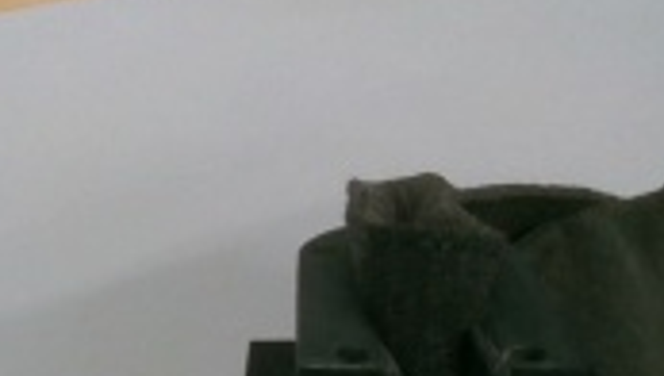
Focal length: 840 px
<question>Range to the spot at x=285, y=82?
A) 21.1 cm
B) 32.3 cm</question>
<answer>B) 32.3 cm</answer>
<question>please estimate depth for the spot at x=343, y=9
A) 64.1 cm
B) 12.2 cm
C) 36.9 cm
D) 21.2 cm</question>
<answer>C) 36.9 cm</answer>
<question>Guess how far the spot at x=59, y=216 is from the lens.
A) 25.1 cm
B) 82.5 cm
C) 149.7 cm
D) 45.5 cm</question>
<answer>A) 25.1 cm</answer>
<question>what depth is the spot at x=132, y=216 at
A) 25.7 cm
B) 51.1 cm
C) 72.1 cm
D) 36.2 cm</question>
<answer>A) 25.7 cm</answer>
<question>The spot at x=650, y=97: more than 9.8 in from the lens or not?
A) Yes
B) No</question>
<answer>A) Yes</answer>
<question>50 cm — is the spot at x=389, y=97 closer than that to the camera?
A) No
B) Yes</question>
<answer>B) Yes</answer>
